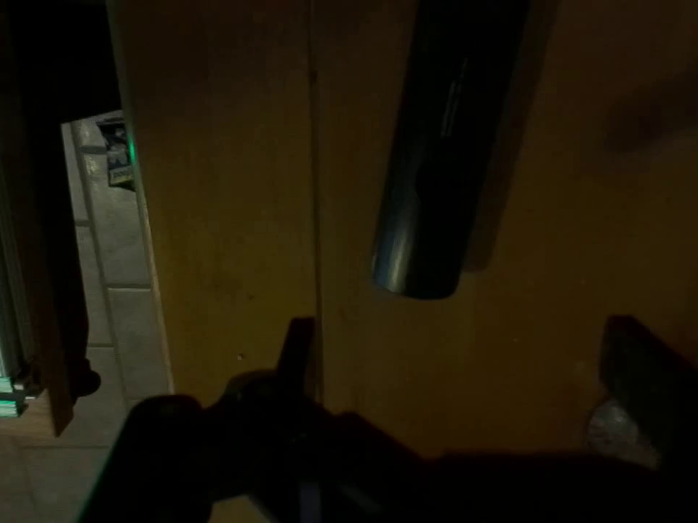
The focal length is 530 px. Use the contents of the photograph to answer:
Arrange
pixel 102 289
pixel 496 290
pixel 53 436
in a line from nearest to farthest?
pixel 496 290, pixel 53 436, pixel 102 289

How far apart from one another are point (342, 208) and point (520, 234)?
86 millimetres

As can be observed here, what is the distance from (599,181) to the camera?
242mm

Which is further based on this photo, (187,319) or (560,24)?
(187,319)

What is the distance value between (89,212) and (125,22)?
1108mm

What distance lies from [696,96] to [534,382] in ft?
0.517

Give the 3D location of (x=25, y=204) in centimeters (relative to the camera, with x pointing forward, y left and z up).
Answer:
(39.4, 23.4, 4.1)

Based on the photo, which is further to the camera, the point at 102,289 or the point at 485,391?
the point at 102,289

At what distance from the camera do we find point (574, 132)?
0.234m

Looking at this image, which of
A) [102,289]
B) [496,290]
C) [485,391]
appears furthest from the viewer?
[102,289]

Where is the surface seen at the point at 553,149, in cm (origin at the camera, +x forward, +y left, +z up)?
(23.7, -9.2, 5.0)

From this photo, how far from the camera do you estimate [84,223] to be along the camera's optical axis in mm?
1222

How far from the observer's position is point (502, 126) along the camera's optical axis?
233 mm

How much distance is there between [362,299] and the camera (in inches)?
10.55

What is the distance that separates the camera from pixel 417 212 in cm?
22.0

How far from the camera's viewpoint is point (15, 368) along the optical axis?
0.411m

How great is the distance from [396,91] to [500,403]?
6.95 inches

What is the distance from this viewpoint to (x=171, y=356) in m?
0.282

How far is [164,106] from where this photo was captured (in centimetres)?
23.1

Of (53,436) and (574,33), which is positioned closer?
(574,33)

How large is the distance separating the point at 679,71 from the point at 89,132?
1.150 meters

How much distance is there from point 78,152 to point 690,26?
118.2 cm

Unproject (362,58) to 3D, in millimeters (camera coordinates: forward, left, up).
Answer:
(222, -6, 84)
